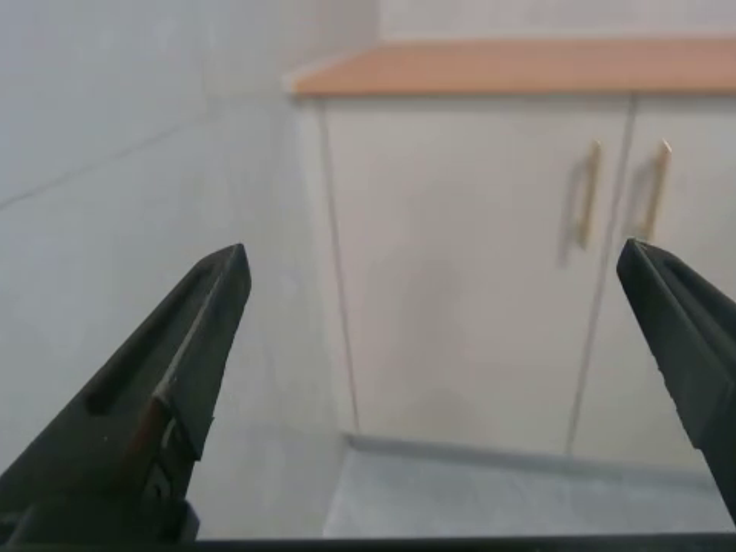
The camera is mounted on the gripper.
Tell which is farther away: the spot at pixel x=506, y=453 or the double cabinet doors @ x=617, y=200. The spot at pixel x=506, y=453
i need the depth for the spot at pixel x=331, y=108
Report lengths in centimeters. 70.7 centimeters
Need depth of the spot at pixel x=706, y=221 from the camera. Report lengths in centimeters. 65.6 centimeters
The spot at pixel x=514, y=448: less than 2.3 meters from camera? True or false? True
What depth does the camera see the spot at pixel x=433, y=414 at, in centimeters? 95.8 centimeters
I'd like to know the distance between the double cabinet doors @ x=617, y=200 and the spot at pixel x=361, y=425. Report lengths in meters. 0.647 meters
